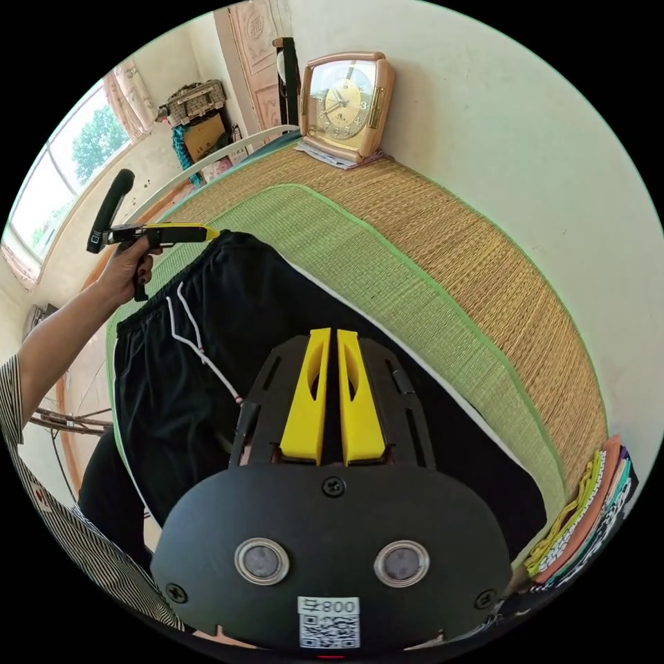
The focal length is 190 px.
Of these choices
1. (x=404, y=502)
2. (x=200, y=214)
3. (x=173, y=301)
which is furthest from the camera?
(x=200, y=214)

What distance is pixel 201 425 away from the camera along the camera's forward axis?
23.5cm

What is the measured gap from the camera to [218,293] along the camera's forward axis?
29.6cm

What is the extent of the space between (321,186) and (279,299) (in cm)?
33.6

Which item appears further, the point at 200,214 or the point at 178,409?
the point at 200,214

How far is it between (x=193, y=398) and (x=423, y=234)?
0.49 meters

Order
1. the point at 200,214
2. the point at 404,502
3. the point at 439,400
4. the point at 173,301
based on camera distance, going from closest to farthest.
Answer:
the point at 404,502 → the point at 439,400 → the point at 173,301 → the point at 200,214

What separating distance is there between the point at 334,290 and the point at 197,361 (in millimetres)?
250

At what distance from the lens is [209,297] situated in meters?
0.29

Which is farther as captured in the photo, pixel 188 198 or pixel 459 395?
pixel 188 198

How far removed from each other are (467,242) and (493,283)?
9.9 cm

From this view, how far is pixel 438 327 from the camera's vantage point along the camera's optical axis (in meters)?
0.27

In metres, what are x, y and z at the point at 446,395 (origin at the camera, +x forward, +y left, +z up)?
(0.223, -0.145, -0.076)

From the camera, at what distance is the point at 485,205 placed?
0.31 m

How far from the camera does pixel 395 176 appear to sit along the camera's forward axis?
0.39 m

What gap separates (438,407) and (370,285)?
0.668 ft

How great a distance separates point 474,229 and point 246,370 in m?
0.51

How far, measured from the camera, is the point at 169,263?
14.23 inches

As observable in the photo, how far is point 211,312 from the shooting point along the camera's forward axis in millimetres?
287

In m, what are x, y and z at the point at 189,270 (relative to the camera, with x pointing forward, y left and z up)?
(0.320, 0.298, 0.139)

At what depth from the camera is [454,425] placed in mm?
211

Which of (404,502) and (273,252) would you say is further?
(273,252)

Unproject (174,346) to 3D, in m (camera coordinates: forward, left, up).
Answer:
(0.276, 0.285, -0.016)
